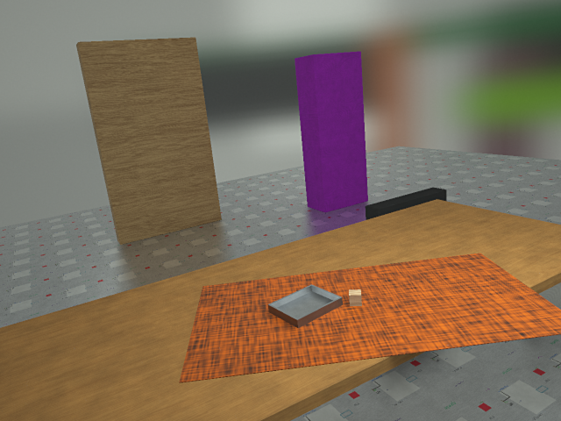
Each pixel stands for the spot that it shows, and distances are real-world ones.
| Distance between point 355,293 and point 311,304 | 9.4cm |
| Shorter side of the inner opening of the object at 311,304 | 8.6cm |
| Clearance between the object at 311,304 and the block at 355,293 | 1.4cm |
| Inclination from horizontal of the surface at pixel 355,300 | 90 degrees |
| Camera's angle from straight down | 74 degrees |
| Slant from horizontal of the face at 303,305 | 0 degrees |
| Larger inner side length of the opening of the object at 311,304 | 11.4cm |
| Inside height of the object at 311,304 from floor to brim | 1.4cm |
